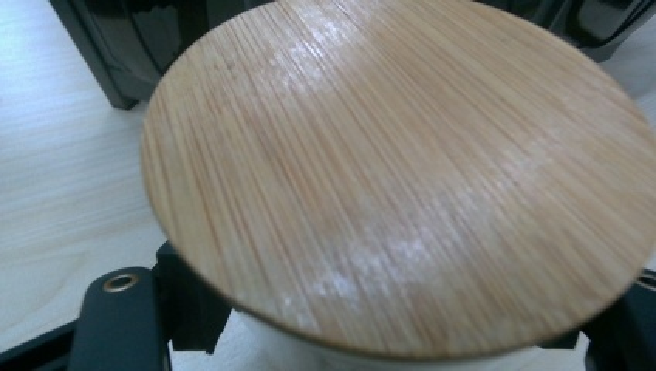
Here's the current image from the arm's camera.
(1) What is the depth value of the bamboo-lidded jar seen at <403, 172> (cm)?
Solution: 5.8 centimeters
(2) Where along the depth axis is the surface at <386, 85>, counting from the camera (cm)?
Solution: 6.9 centimeters
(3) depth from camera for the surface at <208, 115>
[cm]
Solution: 6.5 centimeters
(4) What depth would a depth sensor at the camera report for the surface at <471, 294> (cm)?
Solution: 4.6 centimeters
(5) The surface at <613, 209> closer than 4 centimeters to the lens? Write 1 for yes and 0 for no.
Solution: 0
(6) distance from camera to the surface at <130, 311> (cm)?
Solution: 6.4 centimeters
